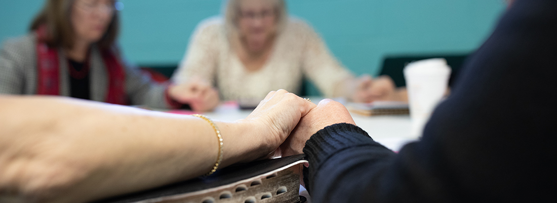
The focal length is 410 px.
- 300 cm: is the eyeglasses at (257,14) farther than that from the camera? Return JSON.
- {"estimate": false}
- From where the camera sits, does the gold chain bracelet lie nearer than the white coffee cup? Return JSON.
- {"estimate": true}
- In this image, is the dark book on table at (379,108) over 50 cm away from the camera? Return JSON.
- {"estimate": true}
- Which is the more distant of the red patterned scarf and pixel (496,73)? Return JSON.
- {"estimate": "red patterned scarf"}
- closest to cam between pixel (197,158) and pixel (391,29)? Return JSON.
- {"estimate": "pixel (197,158)"}
